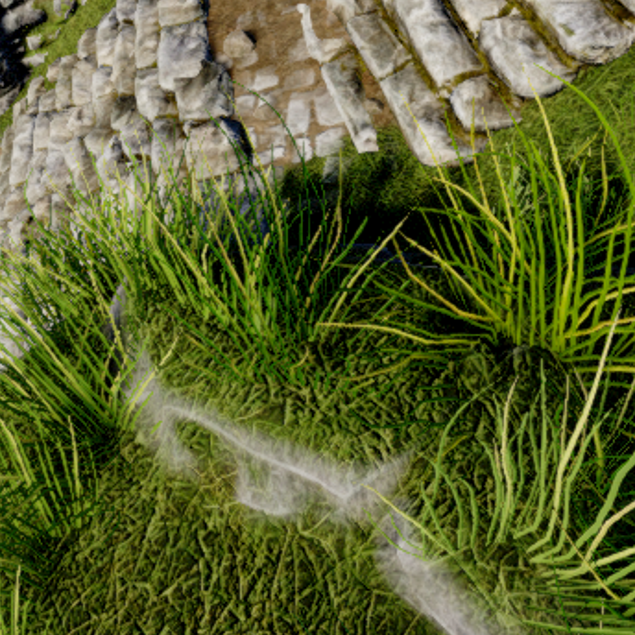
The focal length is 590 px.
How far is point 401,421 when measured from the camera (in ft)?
6.69

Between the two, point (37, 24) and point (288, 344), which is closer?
point (288, 344)

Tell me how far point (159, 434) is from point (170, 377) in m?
0.24

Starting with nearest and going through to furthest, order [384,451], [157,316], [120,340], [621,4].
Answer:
[384,451] < [157,316] < [120,340] < [621,4]

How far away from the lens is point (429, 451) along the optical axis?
204cm

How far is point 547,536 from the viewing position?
5.83 ft

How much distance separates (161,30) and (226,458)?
16.3ft

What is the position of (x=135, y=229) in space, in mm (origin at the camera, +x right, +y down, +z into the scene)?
(-731, -350, 2253)

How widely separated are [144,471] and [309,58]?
3.99 m

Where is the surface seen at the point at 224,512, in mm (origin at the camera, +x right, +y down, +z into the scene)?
(-339, 652, 2132)

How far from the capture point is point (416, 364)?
81.4 inches

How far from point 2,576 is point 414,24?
430 cm

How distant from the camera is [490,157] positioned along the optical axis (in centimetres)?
408

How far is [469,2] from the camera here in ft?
13.8

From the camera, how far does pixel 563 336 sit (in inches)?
85.8

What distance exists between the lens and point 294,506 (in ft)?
6.79

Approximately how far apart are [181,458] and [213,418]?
0.19m

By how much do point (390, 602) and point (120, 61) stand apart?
585cm

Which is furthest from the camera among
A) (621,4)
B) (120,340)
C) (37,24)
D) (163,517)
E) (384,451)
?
(37,24)

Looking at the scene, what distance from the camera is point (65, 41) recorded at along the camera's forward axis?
7.26 metres

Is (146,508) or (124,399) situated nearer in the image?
(146,508)

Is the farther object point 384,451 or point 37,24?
point 37,24

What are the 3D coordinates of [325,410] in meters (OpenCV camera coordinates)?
(0.01, 0.29, 2.05)
